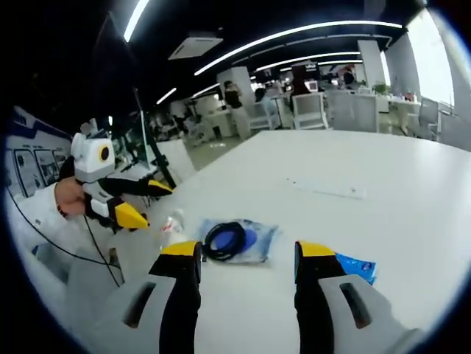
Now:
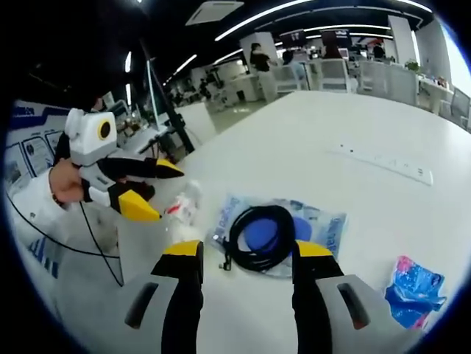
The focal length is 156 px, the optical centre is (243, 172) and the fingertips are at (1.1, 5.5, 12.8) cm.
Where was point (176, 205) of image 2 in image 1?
[167, 225]
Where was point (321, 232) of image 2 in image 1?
[263, 237]
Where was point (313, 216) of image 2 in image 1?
[258, 228]
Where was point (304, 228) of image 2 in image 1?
[251, 235]
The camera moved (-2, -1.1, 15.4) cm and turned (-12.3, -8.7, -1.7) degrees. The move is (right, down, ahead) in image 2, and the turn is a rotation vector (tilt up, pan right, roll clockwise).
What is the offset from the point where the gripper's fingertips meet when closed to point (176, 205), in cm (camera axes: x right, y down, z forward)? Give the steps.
Match in image 1: (167, 225)
Lens distortion: too large to triangulate
Estimated depth ≈ 27.8 cm
Right of the camera ≈ -13.0 cm
Down from the camera ≈ 6.3 cm
From the fingertips = (right, down, depth) - fingertips = (-13.0, 6.3, 27.8) - (1.1, 5.5, 12.8) = (-14.1, 0.8, 15.0) cm
Between the fingers? no
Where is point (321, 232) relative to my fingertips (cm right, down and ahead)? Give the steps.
Match in image 1: (263, 237)
Lens distortion: too large to triangulate
Estimated depth ≈ 19.3 cm
Right of the camera ≈ 11.4 cm
Down from the camera ≈ 8.6 cm
From the fingertips = (right, down, depth) - fingertips = (11.4, 8.6, 19.3) - (1.1, 5.5, 12.8) = (10.3, 3.1, 6.5) cm
Between the fingers? no
